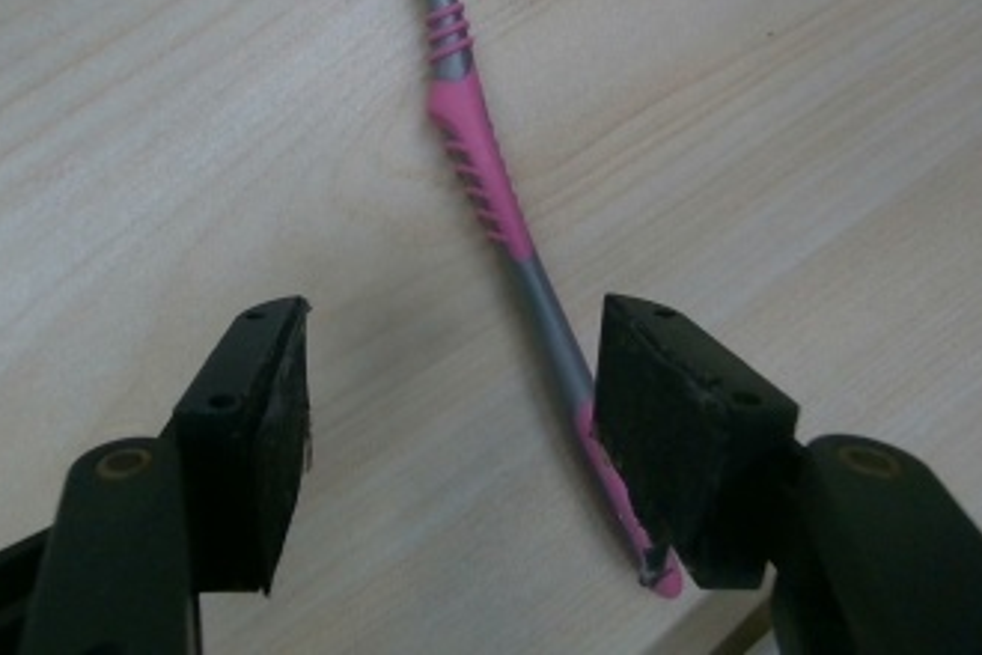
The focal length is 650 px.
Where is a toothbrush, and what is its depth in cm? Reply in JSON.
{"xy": [456, 96], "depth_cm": 12.5}
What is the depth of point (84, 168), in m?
0.126
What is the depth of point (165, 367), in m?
0.131
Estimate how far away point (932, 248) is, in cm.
15.1
